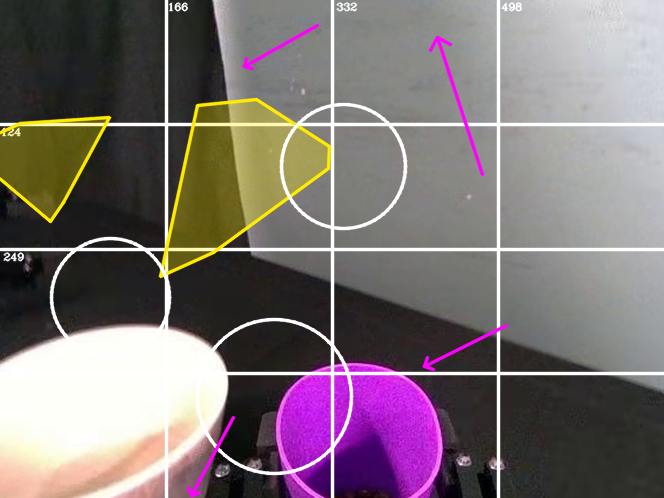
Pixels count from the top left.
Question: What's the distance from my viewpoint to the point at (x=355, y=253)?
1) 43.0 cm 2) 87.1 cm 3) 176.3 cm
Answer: 2)

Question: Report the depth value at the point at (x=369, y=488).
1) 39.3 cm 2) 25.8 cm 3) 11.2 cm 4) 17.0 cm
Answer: 4)

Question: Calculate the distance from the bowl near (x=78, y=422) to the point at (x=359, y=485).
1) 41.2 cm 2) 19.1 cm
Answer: 2)

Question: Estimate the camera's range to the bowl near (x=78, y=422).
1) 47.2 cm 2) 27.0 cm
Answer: 2)

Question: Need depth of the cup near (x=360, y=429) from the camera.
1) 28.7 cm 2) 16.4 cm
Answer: 2)

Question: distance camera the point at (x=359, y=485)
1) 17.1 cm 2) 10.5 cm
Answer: 1)

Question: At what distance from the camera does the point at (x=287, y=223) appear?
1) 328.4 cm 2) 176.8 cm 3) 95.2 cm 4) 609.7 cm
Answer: 3)

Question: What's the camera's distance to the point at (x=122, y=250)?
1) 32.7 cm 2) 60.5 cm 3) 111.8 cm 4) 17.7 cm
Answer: 2)

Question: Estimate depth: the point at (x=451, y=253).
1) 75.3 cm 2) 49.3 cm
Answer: 1)

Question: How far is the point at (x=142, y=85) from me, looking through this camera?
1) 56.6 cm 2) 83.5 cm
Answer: 2)

